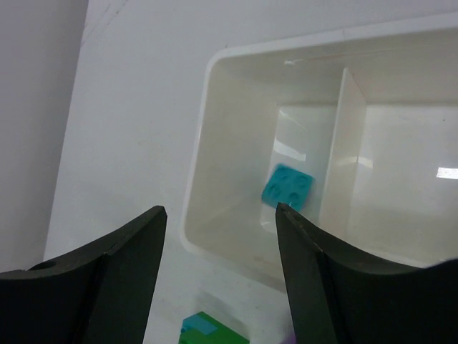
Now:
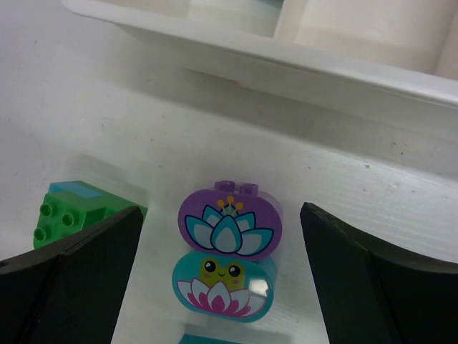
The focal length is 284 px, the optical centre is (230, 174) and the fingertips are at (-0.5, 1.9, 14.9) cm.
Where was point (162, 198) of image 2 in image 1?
[260, 334]
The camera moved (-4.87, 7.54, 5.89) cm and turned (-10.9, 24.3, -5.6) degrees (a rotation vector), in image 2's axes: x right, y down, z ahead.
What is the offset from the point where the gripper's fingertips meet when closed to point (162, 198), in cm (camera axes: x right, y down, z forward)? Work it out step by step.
In image 1: (260, 334)
Lens distortion: small
Corrected for the turn = (260, 334) rotated by (10.9, -24.3, 5.6) degrees = (126, 271)
Shift in y = 271 - 198 = 73 px
Pixels from centre = 271 - 174 = 97 px
Depth = (focal length * move down - pixels from centre * move ahead) / shift = (284 * 7.54 - 97 * 5.89) / 73 = (2141.36 - 571.33) / 73 = 1570.03 / 73 = 21.5 cm
Right of the camera = (x - centre x) * depth / focal length = (162 - 230) * 21.5 / 284 = -5.1 cm
Down from the camera = (y - centre y) * depth / focal length = (198 - 174) * 21.5 / 284 = 1.8 cm
From the fingertips = (right, down, depth) - fingertips = (-5.1, 1.8, 21.5) - (-0.5, 1.9, 14.9) = (-4.6, -0.1, 6.6) cm
If I closed now, would that point be between the fingertips? no
